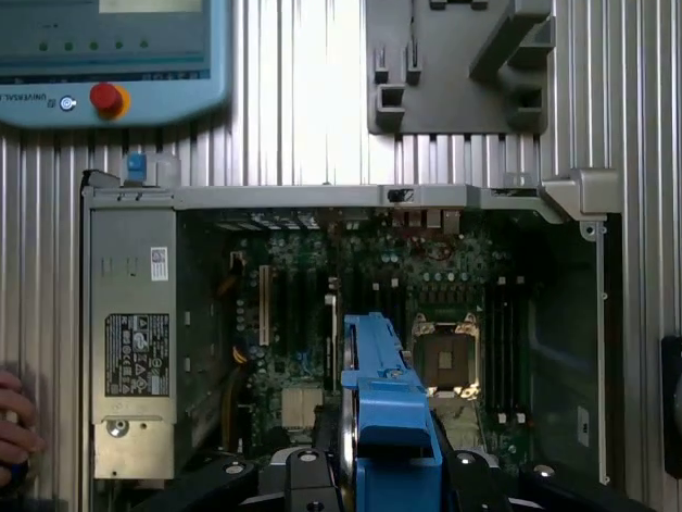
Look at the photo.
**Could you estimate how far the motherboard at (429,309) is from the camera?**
about 47.2 cm

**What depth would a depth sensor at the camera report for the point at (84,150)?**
about 50.0 cm

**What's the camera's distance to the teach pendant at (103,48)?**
about 46.7 cm

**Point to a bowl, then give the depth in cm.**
I can't answer that: there isn't a bowl in the photo.

